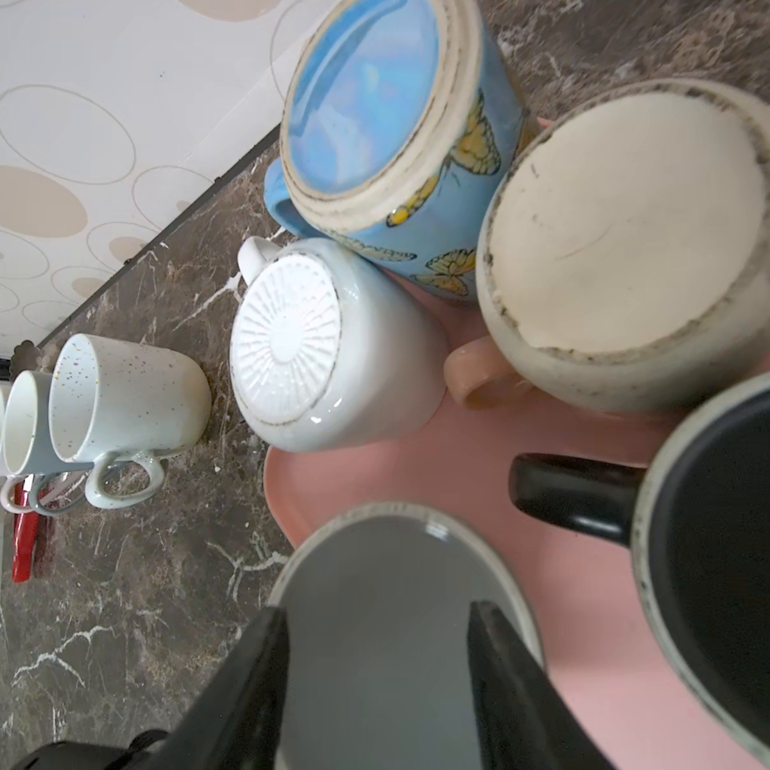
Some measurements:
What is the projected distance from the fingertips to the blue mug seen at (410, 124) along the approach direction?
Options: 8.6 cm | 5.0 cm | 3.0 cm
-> 8.6 cm
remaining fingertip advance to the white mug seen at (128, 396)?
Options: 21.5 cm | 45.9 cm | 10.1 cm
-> 21.5 cm
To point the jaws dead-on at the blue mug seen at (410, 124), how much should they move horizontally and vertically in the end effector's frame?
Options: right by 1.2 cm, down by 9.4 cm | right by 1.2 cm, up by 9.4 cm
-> right by 1.2 cm, up by 9.4 cm
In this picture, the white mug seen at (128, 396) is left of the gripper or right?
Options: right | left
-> left
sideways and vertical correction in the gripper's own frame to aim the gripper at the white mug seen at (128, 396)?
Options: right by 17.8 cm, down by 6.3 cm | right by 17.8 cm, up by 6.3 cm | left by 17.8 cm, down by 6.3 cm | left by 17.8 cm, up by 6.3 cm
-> left by 17.8 cm, down by 6.3 cm
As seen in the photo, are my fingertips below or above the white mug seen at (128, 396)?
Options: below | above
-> below
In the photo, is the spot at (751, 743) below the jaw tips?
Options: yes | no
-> yes
